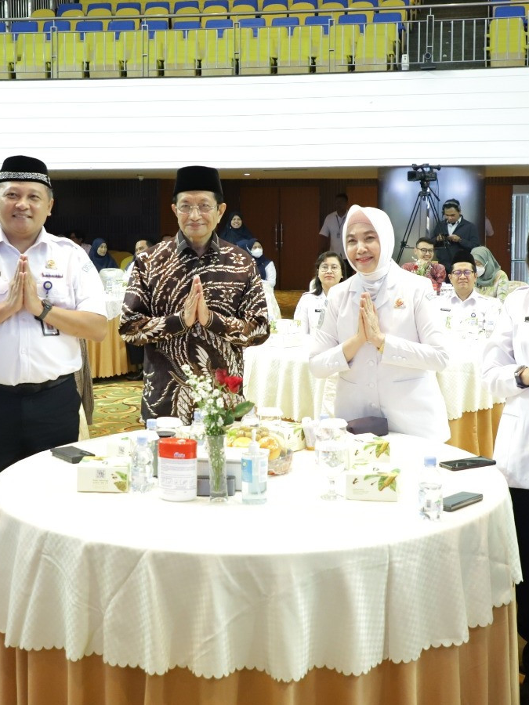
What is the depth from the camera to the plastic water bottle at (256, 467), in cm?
253.7
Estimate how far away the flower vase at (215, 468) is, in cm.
258.8
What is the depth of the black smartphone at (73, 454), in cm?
302.7
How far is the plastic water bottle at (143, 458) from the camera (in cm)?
269.3
